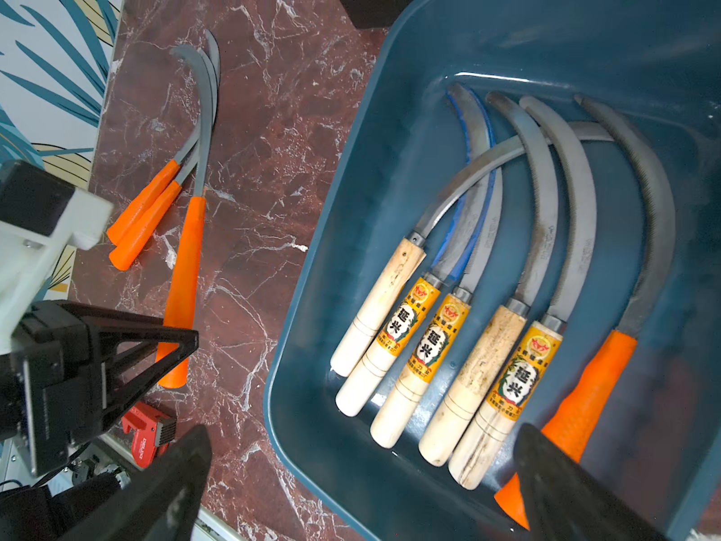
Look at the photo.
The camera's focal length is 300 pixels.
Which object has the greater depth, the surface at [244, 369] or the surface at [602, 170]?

The surface at [244, 369].

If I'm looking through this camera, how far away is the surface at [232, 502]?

34.3 centimetres.

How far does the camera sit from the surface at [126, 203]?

44.2 centimetres.

